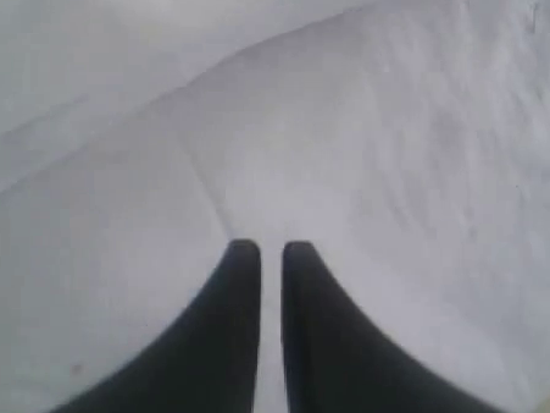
Determine the distance from the point at [505, 201] to the point at [315, 54]. [m] Reply in plain English.
distance from the point at [505, 201] to the point at [315, 54] is roughly 0.106 m
Out of the point at [404, 180] and the point at [29, 270], which is closer in? Reply in plain English.
Between the point at [404, 180] and the point at [29, 270], the one more in the foreground is the point at [29, 270].
How far does the point at [148, 51] lie from the point of view of this shot, in m? Reply in plain English.
The camera's distance to the point at [148, 51] comes out to 0.194 m.
What's the depth to the point at [22, 147], in m? Reply in plain English.
Relative to the camera, the point at [22, 147] sits at a depth of 0.183 m.
